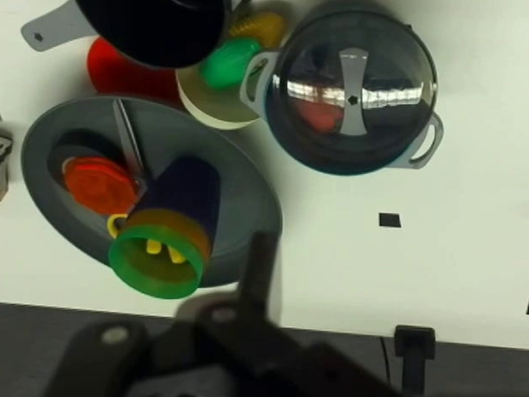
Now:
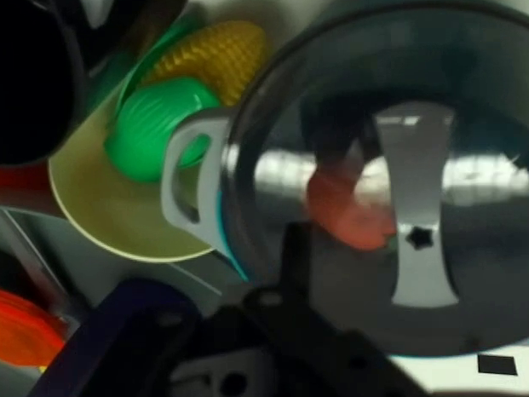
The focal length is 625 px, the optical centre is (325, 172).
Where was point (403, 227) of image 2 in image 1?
[347, 98]
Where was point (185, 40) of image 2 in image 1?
[245, 20]
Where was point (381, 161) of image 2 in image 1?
[340, 72]
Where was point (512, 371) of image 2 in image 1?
[398, 226]
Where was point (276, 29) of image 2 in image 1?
[288, 17]
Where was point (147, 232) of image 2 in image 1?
[220, 111]
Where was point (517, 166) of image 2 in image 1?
[388, 74]
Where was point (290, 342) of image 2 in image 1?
on the gripper
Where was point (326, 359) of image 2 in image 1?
on the gripper
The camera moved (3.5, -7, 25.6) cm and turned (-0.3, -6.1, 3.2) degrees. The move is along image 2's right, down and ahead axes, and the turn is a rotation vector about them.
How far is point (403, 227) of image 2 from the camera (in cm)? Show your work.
Match in image 1: (347, 98)
Lens distortion: small
With the camera's turn undone = (347, 98) rotated by (0.3, 6.1, -3.2) degrees = (410, 91)
Shift in y = 91 - 227 = -136 px
Pixels from centre = 91 - 172 = -81 px
Depth = (focal length * move down - pixels from centre * move ahead) / shift = (625 * (-7) - (-81) * 25.6) / (-136) = (-4375 - (-2073.6)) / (-136) = -2301.4 / (-136) = 16.9 cm
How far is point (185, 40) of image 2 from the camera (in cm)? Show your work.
Match in image 1: (245, 20)
Lens distortion: small
With the camera's turn undone = (245, 20) rotated by (0.3, 6.1, -3.2) degrees = (304, 21)
Shift in x = 304 - 185 = 119 px
Pixels from centre = 304 - 325 = -21 px
Depth = (focal length * move right - pixels from centre * move ahead) / shift = (625 * 3.5 - (-21) * 25.6) / 119 = (2187.5 - (-537.6)) / 119 = 2725.1 / 119 = 22.9 cm
